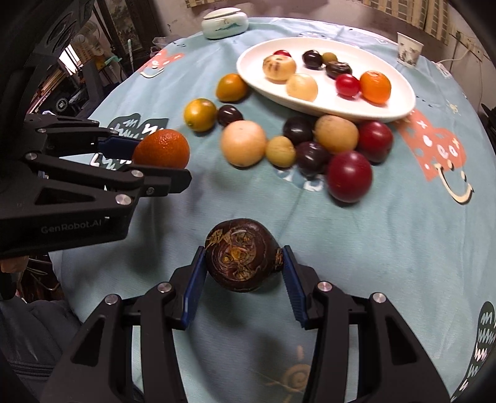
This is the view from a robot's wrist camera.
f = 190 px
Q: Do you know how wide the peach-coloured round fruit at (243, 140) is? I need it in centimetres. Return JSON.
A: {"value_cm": 4.1}
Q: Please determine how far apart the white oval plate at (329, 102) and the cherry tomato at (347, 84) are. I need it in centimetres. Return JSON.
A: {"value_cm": 3.4}
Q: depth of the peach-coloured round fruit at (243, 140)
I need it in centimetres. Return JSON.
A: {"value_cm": 15.4}
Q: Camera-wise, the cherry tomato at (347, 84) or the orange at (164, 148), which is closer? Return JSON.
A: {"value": "orange"}
